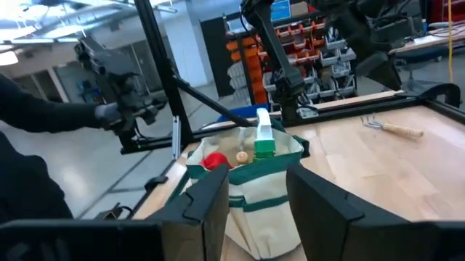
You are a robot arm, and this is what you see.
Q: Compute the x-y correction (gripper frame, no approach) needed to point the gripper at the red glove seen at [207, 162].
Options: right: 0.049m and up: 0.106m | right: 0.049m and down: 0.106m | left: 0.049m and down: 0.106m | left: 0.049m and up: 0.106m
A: left: 0.049m and down: 0.106m
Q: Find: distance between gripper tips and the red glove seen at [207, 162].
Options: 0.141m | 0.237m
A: 0.237m
